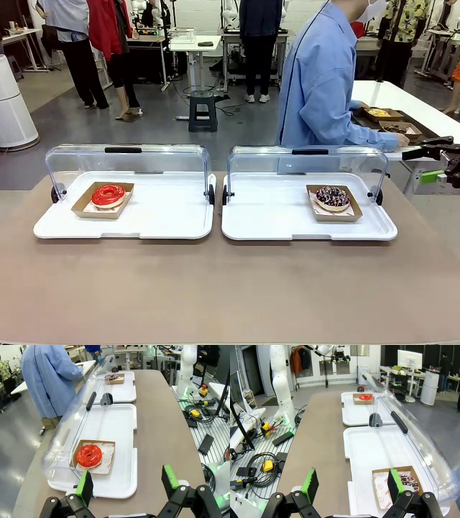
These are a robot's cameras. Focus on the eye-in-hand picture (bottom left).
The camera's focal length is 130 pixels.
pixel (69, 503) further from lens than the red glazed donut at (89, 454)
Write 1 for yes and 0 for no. 0
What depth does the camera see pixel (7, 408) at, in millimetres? Roughly 2966 mm.
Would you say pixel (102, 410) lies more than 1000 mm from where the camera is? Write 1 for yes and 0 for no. 0
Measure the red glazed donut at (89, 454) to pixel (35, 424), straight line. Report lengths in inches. My estimate is 88.8 in.
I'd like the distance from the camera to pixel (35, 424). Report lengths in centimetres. Pixel (35, 424) sits about 217.3 cm away.
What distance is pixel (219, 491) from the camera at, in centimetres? About 39.3 cm.
